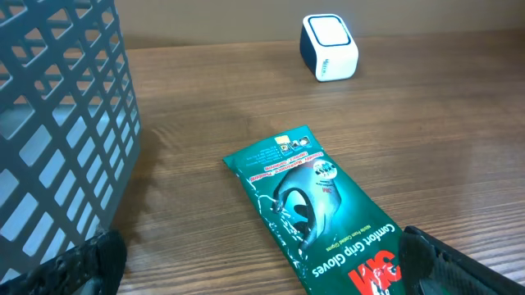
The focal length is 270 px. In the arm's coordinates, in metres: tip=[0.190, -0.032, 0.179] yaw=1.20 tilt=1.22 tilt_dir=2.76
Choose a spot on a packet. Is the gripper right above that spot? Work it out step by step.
Packet: at (315, 206)
Where the gripper would land: below the image
Error right in the image: about 0.069 m
Error up in the image: about 0.124 m
Image right, in the arm's axes = (cos(yaw), sin(yaw)) = (cos(1.20), sin(1.20)) = (0.362, 0.932)
Image up, in the arm's axes = (-sin(yaw), cos(yaw)) = (-0.932, 0.362)
Move = error right * image right + error up * image up = 0.069 * (0.362, 0.932) + 0.124 * (-0.932, 0.362) = (-0.091, 0.109) m
Target = tip + move = (0.190, -0.032) + (-0.091, 0.109) = (0.099, 0.077) m
Length of the move = sqrt((-0.091)^2 + 0.109^2) = 0.142 m
Lined up (within 0.02 m)? 0.142 >= 0.02, so no
